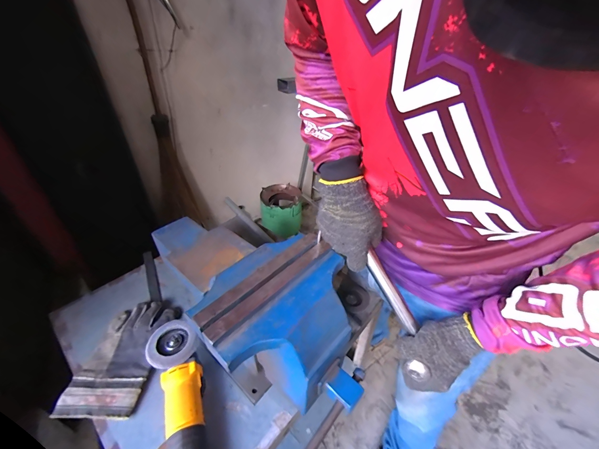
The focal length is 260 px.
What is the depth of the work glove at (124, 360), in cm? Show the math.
Edge pixels: (164, 302), (87, 418)
True span ≈ 30.5 cm
Span in the image = √((164 - 87)² + (418 - 302)²) = 139 px
Distance = focal length × true span / span in the image = 260 × 30.5 / 139 = 57.1 cm
